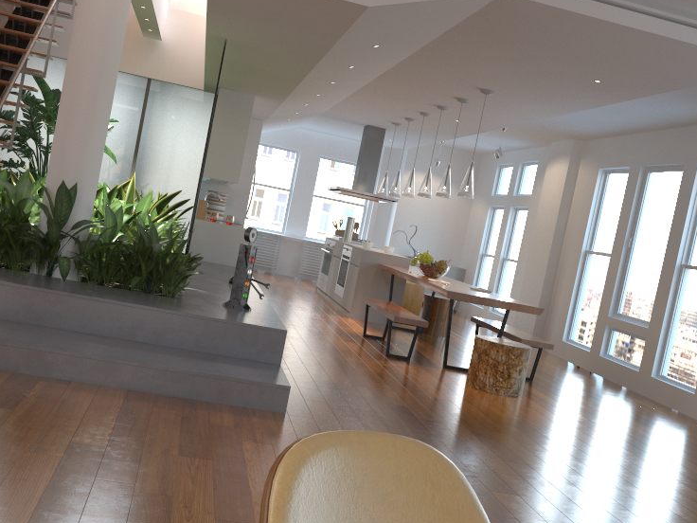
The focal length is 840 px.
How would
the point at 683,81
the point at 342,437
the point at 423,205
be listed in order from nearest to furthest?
1. the point at 342,437
2. the point at 683,81
3. the point at 423,205

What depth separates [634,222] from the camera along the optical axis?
9.15 meters

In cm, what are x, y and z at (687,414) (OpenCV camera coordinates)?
(304, 137, 748)

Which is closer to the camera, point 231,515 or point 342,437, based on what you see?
point 342,437

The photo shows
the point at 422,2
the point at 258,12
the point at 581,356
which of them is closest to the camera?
the point at 422,2

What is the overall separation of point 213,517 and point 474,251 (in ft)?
37.4

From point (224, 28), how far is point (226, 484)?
147 inches

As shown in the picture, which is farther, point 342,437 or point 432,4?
point 432,4

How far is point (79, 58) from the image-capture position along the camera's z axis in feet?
17.9

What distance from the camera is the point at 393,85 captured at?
27.6 feet

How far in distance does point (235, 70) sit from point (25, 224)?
3061 millimetres

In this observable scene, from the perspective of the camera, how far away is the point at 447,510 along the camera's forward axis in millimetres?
1451

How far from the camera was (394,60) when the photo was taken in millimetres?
7016

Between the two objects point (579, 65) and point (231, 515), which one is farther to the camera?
point (579, 65)

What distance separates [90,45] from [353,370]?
2941 mm

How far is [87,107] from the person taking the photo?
5.47 meters

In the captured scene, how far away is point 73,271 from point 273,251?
354 inches

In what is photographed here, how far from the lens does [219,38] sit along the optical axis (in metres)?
6.39

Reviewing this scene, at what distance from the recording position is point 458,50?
6.33m

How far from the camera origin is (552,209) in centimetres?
1089

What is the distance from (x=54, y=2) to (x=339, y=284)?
5093mm

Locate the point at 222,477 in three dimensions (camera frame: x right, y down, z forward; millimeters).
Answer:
(-501, 859, 3328)

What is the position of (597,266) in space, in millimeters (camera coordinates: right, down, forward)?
(2925, 62, 9832)
